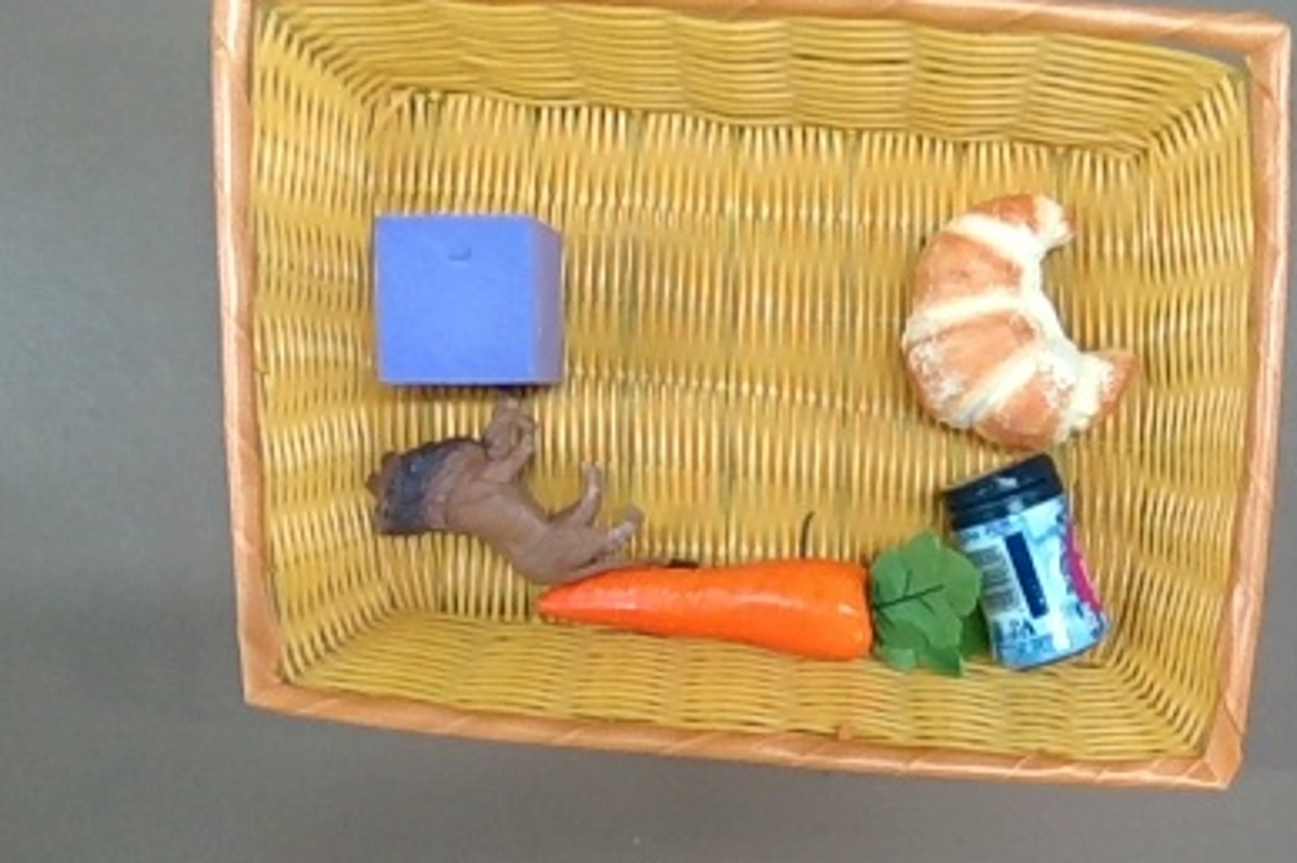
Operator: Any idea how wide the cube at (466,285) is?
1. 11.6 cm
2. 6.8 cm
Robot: 2.
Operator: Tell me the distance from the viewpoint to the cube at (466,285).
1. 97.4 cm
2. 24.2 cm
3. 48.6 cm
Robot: 3.
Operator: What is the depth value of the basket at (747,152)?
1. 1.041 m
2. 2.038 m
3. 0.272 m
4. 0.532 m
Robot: 4.
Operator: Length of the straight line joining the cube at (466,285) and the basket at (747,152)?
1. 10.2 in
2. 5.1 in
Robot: 2.
